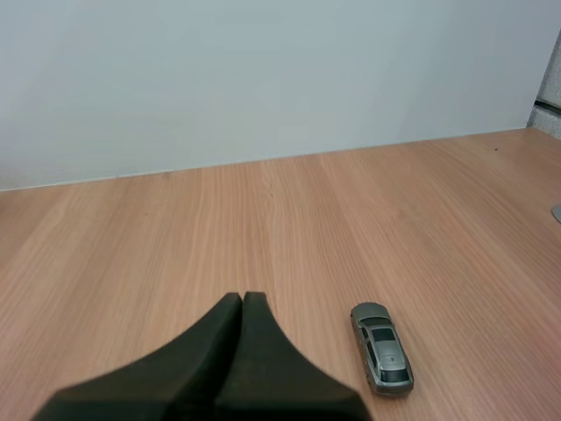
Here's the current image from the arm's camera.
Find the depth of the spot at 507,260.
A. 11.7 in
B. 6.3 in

A.

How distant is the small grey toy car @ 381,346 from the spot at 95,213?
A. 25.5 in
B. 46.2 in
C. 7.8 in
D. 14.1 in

D.

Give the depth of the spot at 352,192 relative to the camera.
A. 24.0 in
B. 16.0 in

B.

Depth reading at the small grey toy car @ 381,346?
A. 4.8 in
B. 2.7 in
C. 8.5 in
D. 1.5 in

C.

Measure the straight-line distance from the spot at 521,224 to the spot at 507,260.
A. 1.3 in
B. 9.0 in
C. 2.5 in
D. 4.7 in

C.

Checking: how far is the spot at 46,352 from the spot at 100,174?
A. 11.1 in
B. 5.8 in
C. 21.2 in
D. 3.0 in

A.

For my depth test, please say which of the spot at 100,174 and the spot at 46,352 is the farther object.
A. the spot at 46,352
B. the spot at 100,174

B.

